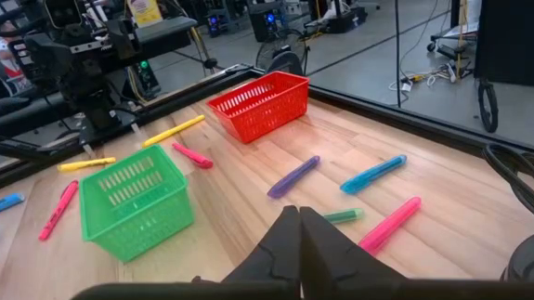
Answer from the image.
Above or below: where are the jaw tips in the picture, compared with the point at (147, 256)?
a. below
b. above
b

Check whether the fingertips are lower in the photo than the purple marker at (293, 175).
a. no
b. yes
b

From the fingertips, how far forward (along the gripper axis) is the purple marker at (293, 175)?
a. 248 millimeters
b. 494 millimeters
a

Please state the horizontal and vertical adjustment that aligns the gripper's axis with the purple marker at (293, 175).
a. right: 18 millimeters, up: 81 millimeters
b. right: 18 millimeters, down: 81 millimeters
b

